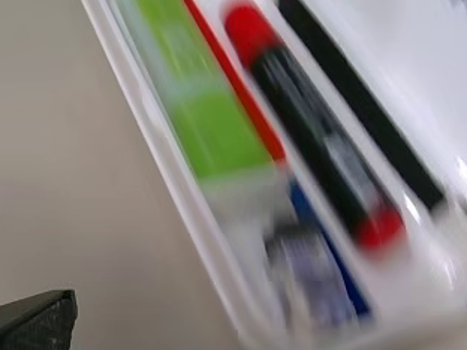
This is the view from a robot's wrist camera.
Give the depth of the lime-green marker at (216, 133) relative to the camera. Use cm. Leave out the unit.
20.6
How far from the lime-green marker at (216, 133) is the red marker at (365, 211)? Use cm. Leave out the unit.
5.8
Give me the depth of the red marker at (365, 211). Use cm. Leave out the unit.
19.5
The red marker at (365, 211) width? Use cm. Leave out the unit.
1.8
